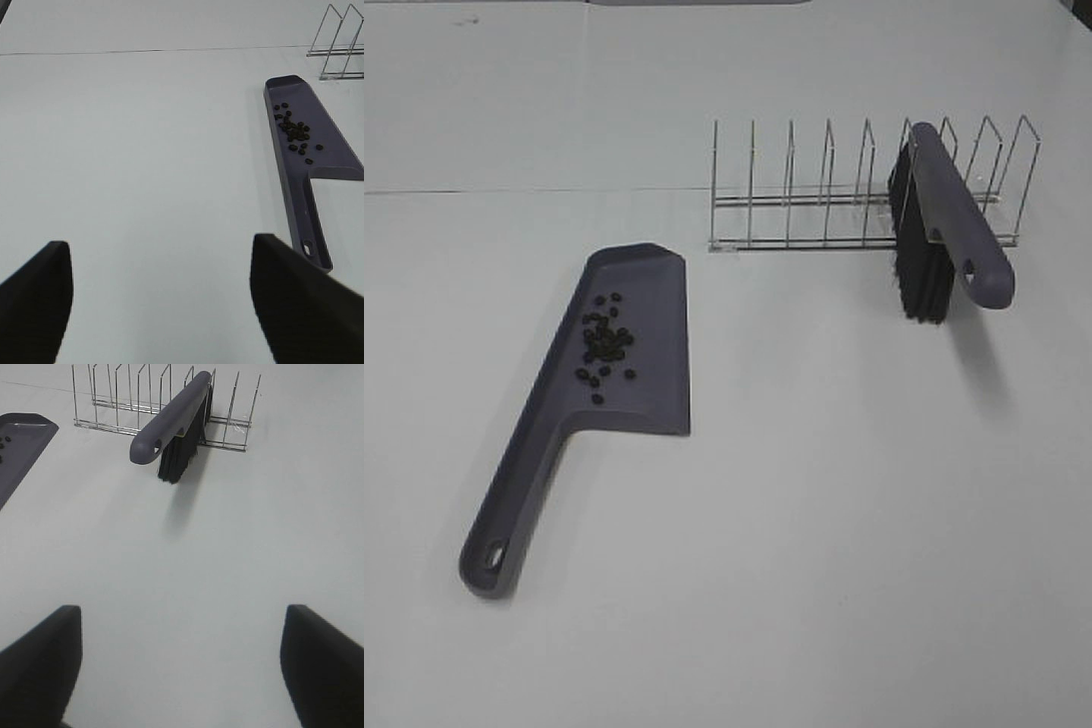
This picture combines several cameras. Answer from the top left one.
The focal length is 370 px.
Is the dustpan at pixel column 326, row 155 still farther away than 60 cm along the line the tool tip is pointing? Answer yes or no. -> no
Give me the side offset to the dustpan at pixel column 326, row 155, measured from the fingertips. (in centimeters) -> right 21.6 cm
